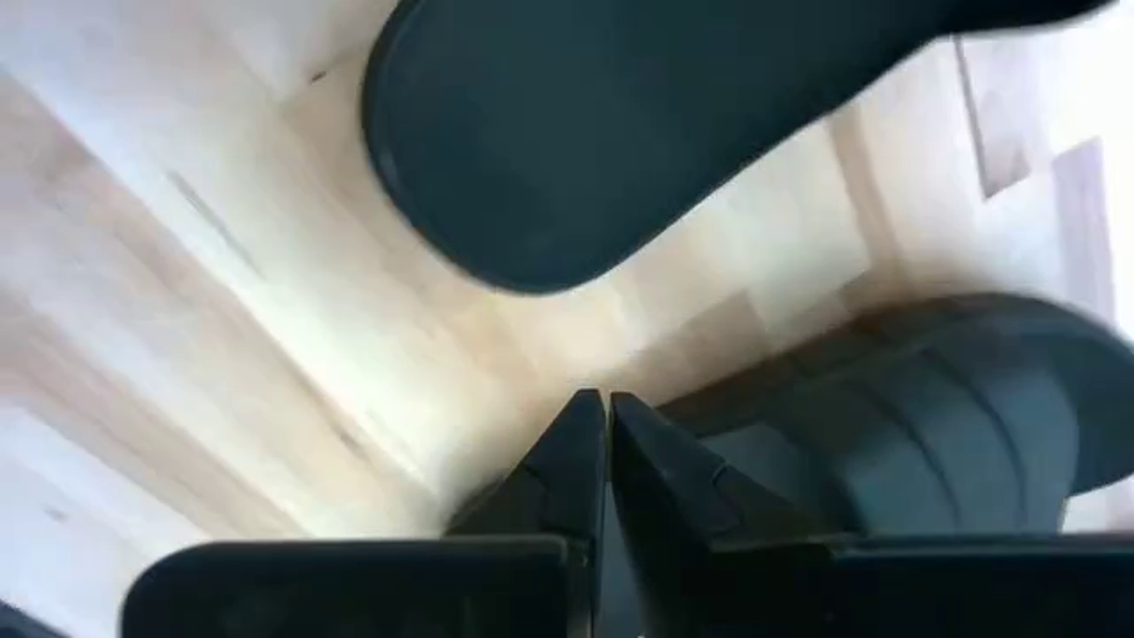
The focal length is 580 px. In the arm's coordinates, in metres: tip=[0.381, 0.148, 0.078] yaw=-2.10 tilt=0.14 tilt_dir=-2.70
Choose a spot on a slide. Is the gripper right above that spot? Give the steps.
Slide: at (922, 426)
Spot straight below the gripper: (579, 300)
Offset right in the picture ~ 0.097 m
Offset up in the picture ~ -0.036 m
Picture right, in the arm's axes = (cos(yaw), sin(yaw)) = (cos(-2.10), sin(-2.10)) = (-0.505, -0.863)
Picture up, in the arm's axes = (-sin(yaw), cos(yaw)) = (0.863, -0.505)
Move = offset right * picture right + offset up * picture up = 0.097 * (-0.505, -0.863) + (-0.036) * (0.863, -0.505) = (-0.080, -0.066) m
Goal = tip + move = (0.381, 0.148) + (-0.080, -0.066) = (0.301, 0.082) m
Distance to move = sqrt((-0.080)**2 + (-0.066)**2) = 0.104 m
Lined up (within 0.02 m)? 0.104 >= 0.02, so no
